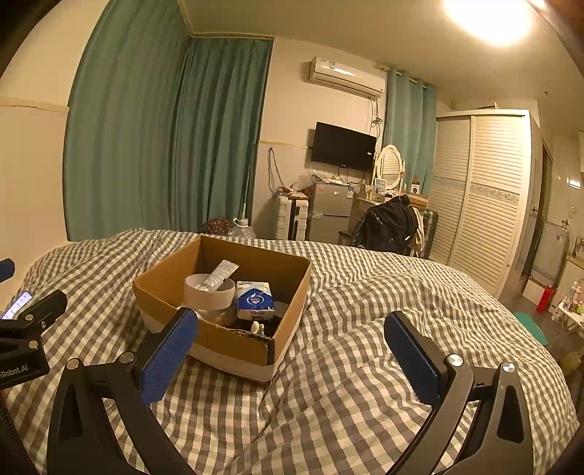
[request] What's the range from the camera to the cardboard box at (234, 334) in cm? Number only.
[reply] 21.4
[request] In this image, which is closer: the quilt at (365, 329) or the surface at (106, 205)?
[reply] quilt at (365, 329)
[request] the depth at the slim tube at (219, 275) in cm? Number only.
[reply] 34.4
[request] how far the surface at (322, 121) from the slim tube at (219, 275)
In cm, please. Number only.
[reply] 231.4
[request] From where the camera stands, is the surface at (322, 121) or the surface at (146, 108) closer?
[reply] surface at (146, 108)
